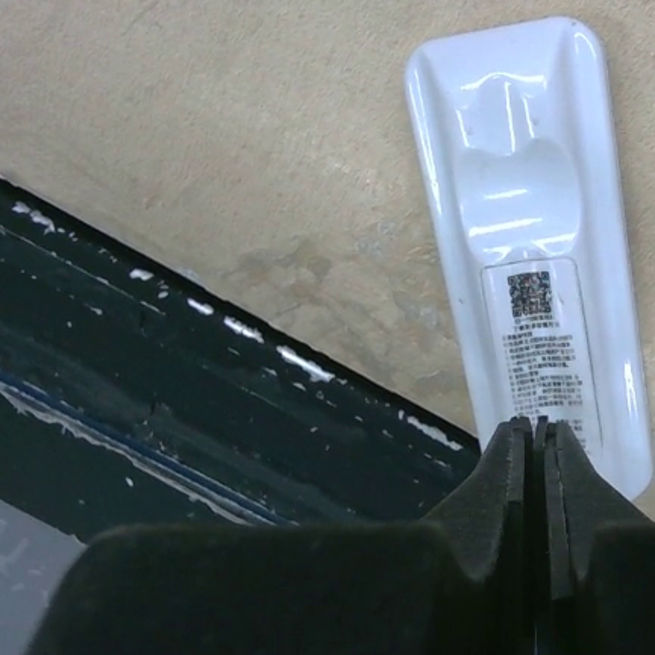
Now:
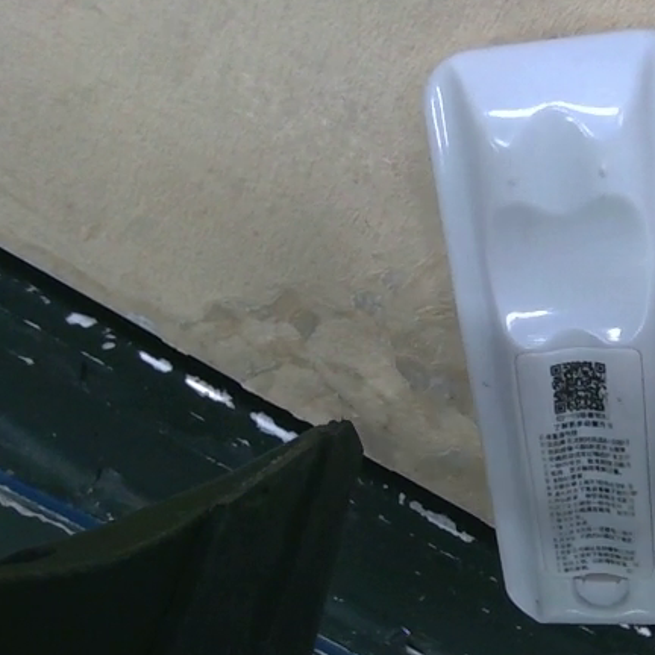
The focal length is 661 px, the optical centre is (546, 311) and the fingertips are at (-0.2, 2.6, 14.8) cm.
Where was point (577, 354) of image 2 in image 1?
[527, 267]
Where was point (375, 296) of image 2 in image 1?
[374, 241]
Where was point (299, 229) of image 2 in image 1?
[313, 190]
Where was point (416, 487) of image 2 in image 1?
[412, 405]
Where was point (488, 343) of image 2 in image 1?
[460, 264]
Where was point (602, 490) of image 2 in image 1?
[555, 384]
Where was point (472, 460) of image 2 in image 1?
[457, 378]
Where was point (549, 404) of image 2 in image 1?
[508, 309]
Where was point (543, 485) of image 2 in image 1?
[507, 381]
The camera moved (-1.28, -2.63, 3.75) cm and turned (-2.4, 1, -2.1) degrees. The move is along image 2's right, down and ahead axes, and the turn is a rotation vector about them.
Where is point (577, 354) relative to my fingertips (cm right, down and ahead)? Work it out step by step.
Match in image 1: (527, 267)
Lens distortion: small
Corrected for the turn = (527, 267) rotated by (2.4, -1, 2.1) degrees = (517, 238)
Disparity in y = 238 - 354 = -116 px
Pixels from centre = 238 - 311 = -73 px
Depth = (focal length * move down - pixels from centre * move ahead) / disparity = (661 * (-2.63) - (-73) * 3.75) / (-116) = (-1738.43 - (-273.75)) / (-116) = -1464.68 / (-116) = 12.6 cm
Right of the camera = (x - centre x) * depth / focal length = (577 - 546) * 12.6 / 661 = 0.6 cm
Down from the camera = (y - centre y) * depth / focal length = (354 - 311) * 12.6 / 661 = 0.8 cm
From the fingertips = (right, down, depth) - fingertips = (0.6, 0.8, 12.6) - (-0.2, 2.6, 14.8) = (0.8, -1.8, -2.2) cm
Between the fingers? no
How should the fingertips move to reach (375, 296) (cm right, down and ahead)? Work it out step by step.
Match in image 1: (374, 241)
Lens distortion: small
Corrected for the turn = (374, 241) rotated by (2.4, -1, 2.1) degrees = (364, 206)
Disparity in y = 206 - 296 = -90 px
Pixels from centre = 206 - 311 = -105 px
Depth = (focal length * move down - pixels from centre * move ahead) / disparity = (661 * (-2.63) - (-105) * 3.75) / (-90) = (-1738.43 - (-393.75)) / (-90) = -1344.68 / (-90) = 14.9 cm
Right of the camera = (x - centre x) * depth / focal length = (375 - 546) * 14.9 / 661 = -3.9 cm
Down from the camera = (y - centre y) * depth / focal length = (296 - 311) * 14.9 / 661 = -0.3 cm
From the fingertips = (right, down, depth) - fingertips = (-3.9, -0.3, 14.9) - (-0.2, 2.6, 14.8) = (-3.7, -2.9, 0.1) cm
Between the fingers? no
